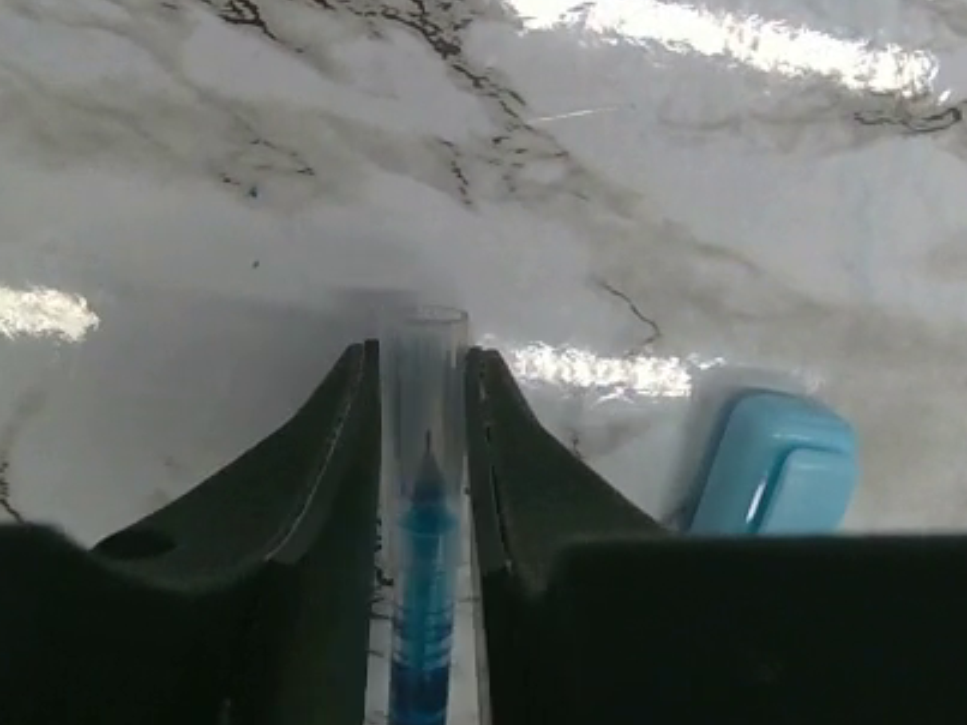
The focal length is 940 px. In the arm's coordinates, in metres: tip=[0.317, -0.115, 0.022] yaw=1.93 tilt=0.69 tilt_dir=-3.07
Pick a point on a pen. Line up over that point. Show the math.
Pen: at (421, 558)
Where the gripper would land: (422, 366)
Offset right in the picture ~ -0.004 m
Offset up in the picture ~ -0.024 m
Picture right, in the arm's axes = (cos(yaw), sin(yaw)) = (cos(1.93), sin(1.93)) = (-0.352, 0.936)
Picture up, in the arm's axes = (-sin(yaw), cos(yaw)) = (-0.936, -0.352)
Move = offset right * picture right + offset up * picture up = -0.004 * (-0.352, 0.936) + (-0.024) * (-0.936, -0.352) = (0.024, 0.005) m
Target = tip + move = (0.317, -0.115) + (0.024, 0.005) = (0.341, -0.110) m
Distance to move = sqrt(0.024**2 + 0.005**2) = 0.025 m
Lined up already (within 0.02 m)? 0.025 >= 0.02, so no
